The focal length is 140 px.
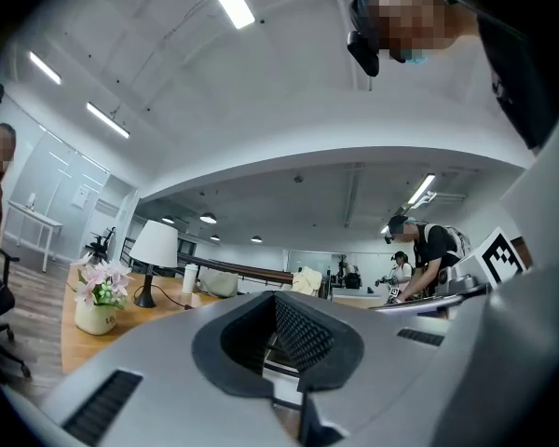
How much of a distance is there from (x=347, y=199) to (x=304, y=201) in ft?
4.540

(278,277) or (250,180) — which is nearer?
(278,277)

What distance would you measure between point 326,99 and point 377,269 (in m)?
6.142

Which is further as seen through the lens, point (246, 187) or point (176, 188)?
point (246, 187)

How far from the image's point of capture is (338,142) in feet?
4.060

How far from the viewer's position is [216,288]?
0.880 metres

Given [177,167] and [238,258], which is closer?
[177,167]

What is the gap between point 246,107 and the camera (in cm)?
210.1

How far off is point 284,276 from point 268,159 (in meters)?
1.208

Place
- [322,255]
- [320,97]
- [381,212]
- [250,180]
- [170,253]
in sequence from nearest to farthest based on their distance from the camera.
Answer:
1. [170,253]
2. [320,97]
3. [250,180]
4. [381,212]
5. [322,255]

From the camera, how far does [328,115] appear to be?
144.0 centimetres

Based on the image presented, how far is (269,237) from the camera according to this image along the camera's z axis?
6.509 metres

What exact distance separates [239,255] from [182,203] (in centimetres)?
353.8

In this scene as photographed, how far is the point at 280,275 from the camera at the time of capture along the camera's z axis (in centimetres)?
103.2

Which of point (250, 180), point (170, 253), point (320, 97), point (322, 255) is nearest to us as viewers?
point (170, 253)

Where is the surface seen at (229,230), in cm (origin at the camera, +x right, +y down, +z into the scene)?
(-252.1, 35.7, 686.3)

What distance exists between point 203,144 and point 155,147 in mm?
2106

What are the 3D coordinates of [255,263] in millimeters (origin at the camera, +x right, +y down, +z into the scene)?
(-1088, 1826, 6273)

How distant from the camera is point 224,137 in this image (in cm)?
207.0

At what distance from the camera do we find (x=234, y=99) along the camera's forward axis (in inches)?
76.83

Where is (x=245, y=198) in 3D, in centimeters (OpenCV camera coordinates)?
(-118.0, -86.0, 475.0)

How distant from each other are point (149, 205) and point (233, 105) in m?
4.943

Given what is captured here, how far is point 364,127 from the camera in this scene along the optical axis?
120.7cm
